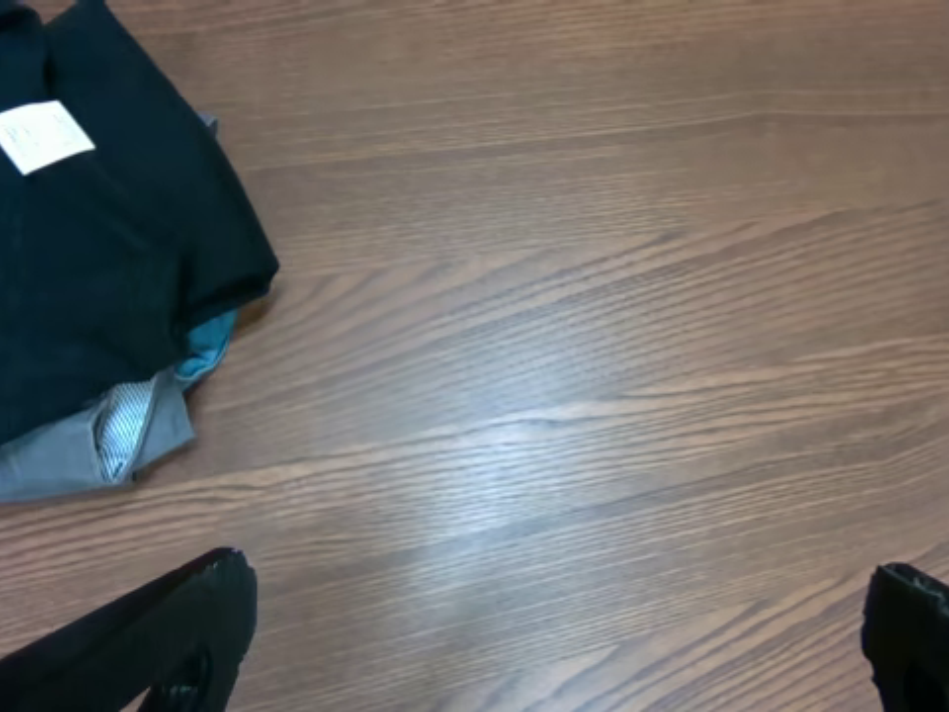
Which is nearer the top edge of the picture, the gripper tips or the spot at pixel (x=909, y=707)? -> The gripper tips
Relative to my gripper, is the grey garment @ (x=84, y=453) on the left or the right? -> Left
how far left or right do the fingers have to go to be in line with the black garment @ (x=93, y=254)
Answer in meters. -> 0.220 m left
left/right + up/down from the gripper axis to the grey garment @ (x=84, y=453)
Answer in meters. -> 0.236 m left; 0.108 m down
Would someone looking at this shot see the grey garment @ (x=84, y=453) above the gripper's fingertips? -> Yes
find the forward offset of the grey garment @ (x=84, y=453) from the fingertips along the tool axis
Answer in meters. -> 0.189 m
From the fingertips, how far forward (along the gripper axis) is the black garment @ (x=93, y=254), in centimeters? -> 21.7 cm
